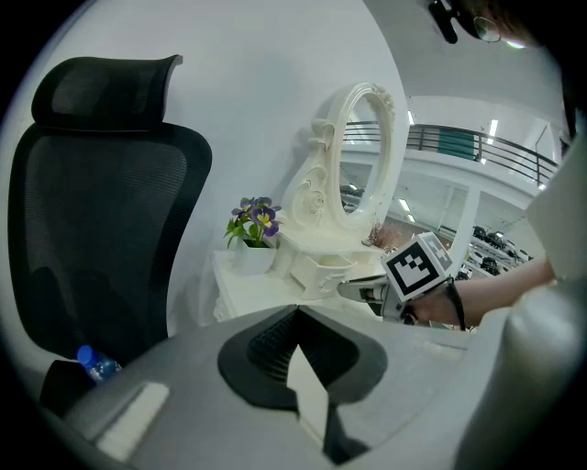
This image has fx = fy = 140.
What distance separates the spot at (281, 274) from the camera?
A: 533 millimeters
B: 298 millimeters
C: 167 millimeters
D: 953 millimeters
B
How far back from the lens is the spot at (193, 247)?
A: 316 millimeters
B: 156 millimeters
A
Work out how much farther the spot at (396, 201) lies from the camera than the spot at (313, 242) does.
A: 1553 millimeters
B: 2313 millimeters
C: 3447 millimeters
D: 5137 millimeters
C
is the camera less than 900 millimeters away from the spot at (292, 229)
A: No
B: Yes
B
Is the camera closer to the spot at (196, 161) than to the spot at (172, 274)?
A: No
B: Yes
B
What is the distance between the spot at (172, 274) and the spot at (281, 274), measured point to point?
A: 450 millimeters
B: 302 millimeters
B
